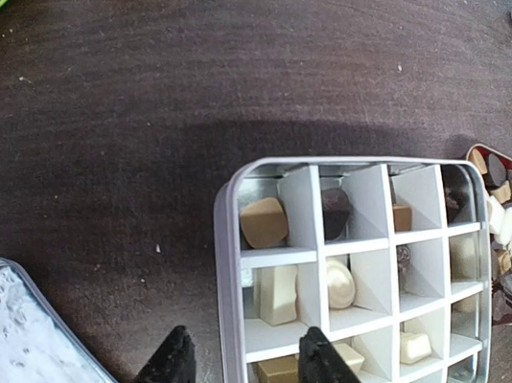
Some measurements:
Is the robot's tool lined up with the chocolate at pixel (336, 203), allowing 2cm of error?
no
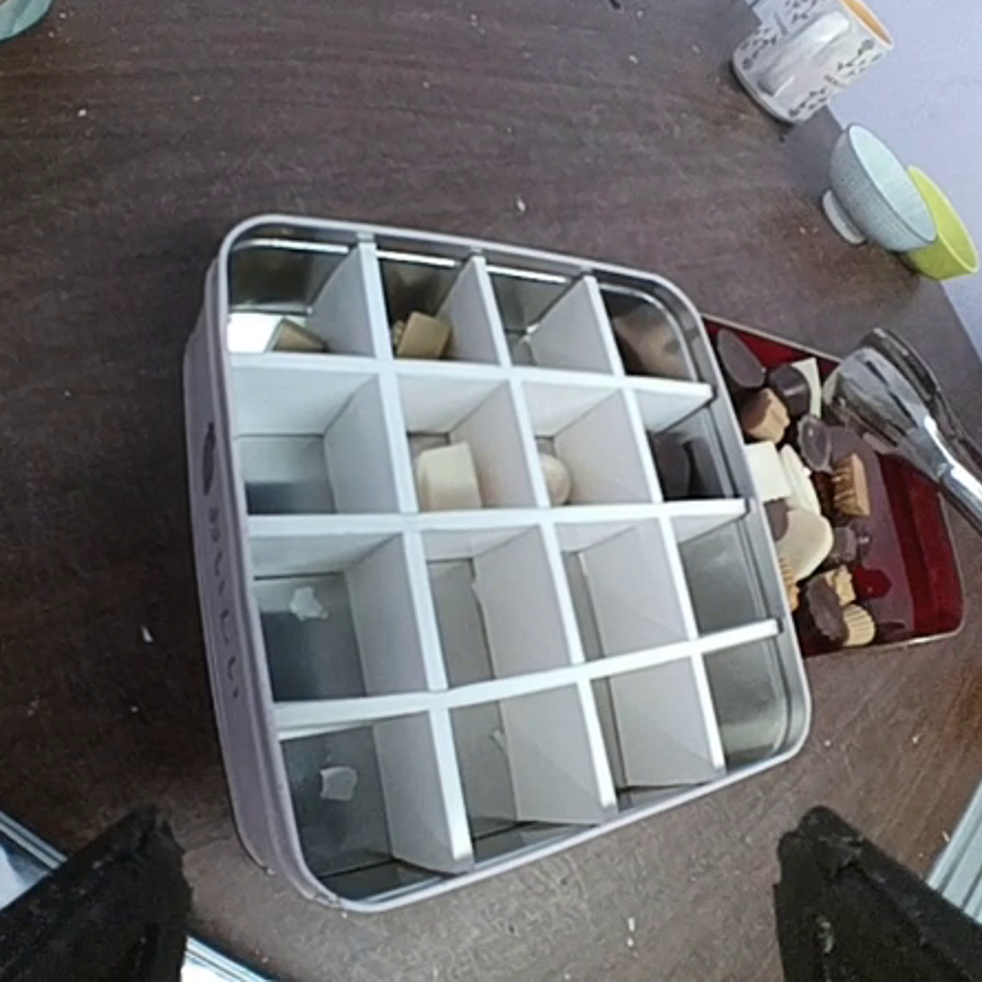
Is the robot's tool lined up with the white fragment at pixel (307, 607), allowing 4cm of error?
no
